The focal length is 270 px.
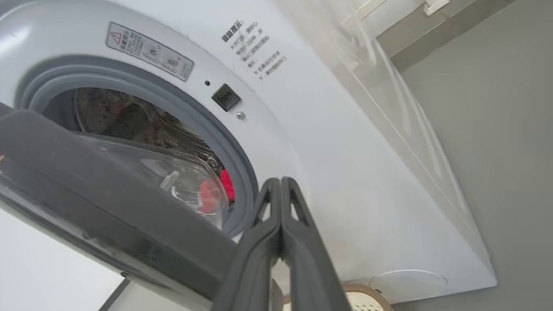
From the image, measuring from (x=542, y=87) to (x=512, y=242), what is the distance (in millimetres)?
363

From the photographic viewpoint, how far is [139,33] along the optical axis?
22.9 centimetres

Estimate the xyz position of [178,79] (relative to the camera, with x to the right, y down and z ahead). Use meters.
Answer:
(-0.093, -0.071, 0.253)

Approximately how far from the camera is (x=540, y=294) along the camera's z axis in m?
0.35

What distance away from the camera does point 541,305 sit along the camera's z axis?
33.9cm

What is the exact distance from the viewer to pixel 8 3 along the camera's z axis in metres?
0.22

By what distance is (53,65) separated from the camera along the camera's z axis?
0.26 meters

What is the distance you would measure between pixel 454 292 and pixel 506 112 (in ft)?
1.39

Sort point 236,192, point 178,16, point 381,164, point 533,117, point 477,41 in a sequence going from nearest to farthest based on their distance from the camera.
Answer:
point 178,16 → point 381,164 → point 236,192 → point 533,117 → point 477,41

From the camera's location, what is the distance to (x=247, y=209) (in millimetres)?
345

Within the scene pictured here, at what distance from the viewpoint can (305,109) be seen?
23.1 centimetres

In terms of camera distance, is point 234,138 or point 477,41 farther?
point 477,41

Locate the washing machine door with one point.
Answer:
(85, 191)

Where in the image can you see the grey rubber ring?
(102, 73)

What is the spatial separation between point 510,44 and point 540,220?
1.735 feet

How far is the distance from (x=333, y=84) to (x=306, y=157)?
0.08 metres

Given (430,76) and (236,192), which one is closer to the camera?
(236,192)

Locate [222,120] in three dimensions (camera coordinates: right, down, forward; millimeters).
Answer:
(-55, -36, 274)

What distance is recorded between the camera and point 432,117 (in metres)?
0.73
